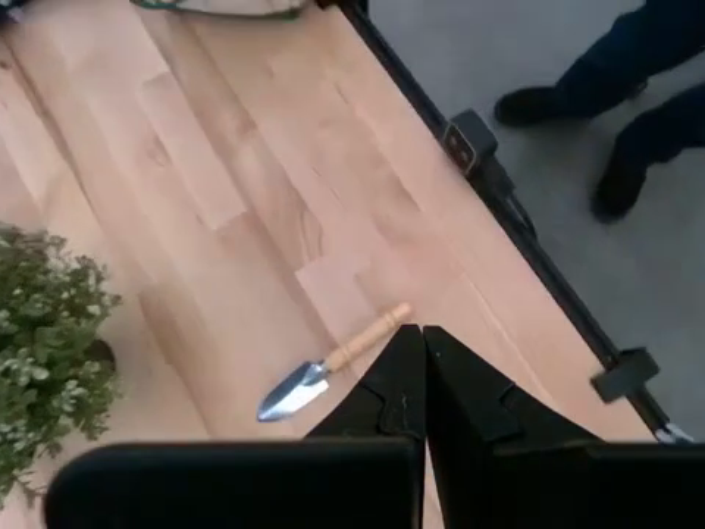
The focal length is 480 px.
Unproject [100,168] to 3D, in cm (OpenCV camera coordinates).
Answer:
(-25.8, -9.9, 50.3)

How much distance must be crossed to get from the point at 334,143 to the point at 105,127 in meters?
0.243

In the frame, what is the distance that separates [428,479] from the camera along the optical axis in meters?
0.411

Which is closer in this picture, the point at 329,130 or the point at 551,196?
the point at 329,130

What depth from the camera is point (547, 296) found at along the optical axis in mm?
446

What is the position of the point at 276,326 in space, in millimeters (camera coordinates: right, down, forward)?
(-70, 59, 451)

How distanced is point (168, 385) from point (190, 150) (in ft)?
0.776

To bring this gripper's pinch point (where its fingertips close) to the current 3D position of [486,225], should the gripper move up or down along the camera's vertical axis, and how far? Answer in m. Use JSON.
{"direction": "up", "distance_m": 0.059}

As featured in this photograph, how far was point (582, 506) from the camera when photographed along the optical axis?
0.036 metres

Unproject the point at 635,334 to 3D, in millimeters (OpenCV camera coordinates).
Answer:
(760, 187, 1228)

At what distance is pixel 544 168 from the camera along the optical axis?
1.361 m

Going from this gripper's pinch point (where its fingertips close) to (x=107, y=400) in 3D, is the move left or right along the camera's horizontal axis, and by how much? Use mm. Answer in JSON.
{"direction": "left", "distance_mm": 180}

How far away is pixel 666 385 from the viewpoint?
3.910 feet

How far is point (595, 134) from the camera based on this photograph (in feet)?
4.525

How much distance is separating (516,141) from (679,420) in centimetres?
87.6

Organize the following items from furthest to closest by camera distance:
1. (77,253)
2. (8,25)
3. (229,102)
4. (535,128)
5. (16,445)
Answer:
1. (535,128)
2. (8,25)
3. (229,102)
4. (77,253)
5. (16,445)

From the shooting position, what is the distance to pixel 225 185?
0.490 metres

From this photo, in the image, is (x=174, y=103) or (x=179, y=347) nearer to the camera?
(x=179, y=347)

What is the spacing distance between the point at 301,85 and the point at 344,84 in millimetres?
46

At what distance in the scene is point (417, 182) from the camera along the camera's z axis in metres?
0.481

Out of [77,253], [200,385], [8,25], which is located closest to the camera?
[200,385]

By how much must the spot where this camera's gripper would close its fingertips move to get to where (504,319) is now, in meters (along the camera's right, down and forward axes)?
(0.127, 0.032, 0.333)

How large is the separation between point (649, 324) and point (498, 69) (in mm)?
872

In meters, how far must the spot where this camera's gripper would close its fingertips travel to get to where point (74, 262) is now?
0.330

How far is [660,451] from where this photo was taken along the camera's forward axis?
3.4 cm

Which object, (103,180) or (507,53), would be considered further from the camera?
(507,53)

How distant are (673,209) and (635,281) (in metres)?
0.255
